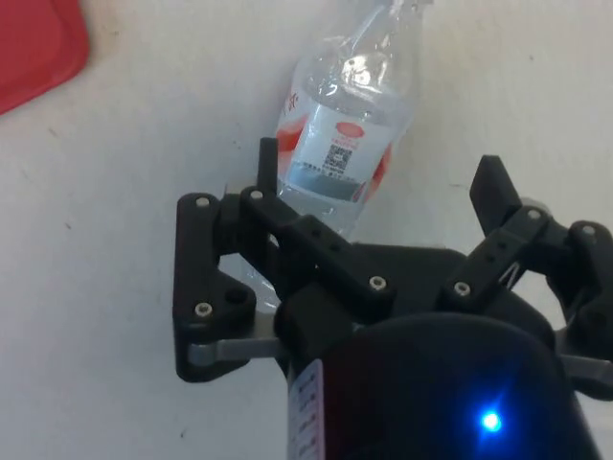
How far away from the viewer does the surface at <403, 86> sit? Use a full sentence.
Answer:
The camera sees the surface at <403, 86> at a depth of 275 millimetres.
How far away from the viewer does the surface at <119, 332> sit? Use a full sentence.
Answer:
The camera sees the surface at <119, 332> at a depth of 446 millimetres.
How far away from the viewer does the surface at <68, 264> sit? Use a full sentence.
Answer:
The camera sees the surface at <68, 264> at a depth of 400 millimetres.
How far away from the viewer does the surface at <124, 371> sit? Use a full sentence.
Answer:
The camera sees the surface at <124, 371> at a depth of 475 millimetres.
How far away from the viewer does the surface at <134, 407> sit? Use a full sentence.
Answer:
The camera sees the surface at <134, 407> at a depth of 506 millimetres.
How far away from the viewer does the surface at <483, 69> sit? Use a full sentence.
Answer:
The camera sees the surface at <483, 69> at a depth of 332 millimetres.
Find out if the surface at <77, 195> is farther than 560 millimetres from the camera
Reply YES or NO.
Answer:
NO.
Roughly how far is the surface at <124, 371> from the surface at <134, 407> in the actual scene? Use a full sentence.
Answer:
Taking depth into account, the surface at <124, 371> and the surface at <134, 407> are 49 millimetres apart.
